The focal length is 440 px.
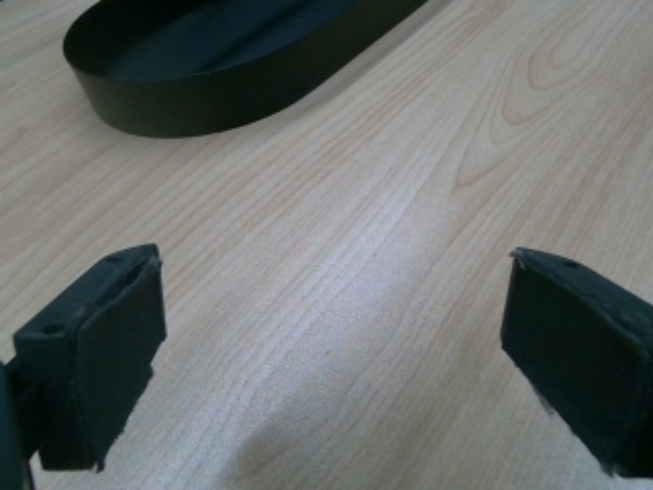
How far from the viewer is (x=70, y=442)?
63mm

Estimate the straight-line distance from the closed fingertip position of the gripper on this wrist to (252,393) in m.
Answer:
0.044

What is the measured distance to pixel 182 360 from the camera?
0.134 meters

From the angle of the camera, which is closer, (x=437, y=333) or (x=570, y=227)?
(x=437, y=333)

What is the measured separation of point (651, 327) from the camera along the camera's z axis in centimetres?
6.7

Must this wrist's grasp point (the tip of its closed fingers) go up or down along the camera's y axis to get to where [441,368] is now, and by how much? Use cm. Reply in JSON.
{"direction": "down", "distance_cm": 2.8}

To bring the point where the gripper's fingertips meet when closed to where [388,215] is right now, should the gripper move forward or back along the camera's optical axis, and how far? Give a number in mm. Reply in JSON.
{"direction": "forward", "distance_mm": 54}

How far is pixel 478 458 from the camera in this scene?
11.2 centimetres

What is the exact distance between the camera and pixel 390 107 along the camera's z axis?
0.696 feet

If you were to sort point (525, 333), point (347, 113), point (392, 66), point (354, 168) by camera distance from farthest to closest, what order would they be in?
point (392, 66) > point (347, 113) > point (354, 168) > point (525, 333)

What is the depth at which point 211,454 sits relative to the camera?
0.116 meters

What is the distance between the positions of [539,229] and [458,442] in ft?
0.262

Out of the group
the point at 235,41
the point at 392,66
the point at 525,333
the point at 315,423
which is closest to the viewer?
the point at 525,333

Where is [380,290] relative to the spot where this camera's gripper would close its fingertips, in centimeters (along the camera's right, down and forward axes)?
(1.7, 0.8, 3.3)

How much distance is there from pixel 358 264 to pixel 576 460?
0.079 m

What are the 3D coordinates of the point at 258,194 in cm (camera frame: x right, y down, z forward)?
(-2.8, -2.1, 18.0)

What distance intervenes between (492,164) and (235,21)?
7.93 inches

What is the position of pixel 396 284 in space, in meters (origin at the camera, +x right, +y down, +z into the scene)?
(0.022, 0.013, 0.146)

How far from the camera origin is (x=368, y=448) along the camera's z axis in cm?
11.5

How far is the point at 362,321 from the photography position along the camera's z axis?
5.46 inches

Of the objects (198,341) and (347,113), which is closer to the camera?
(198,341)

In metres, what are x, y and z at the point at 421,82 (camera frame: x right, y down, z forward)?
(0.046, -0.080, 0.222)

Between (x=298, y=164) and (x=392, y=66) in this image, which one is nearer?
(x=298, y=164)

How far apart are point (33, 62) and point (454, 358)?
0.330m

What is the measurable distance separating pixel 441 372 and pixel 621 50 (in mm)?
195

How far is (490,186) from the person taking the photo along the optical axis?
6.76 inches

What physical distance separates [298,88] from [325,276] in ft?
0.373
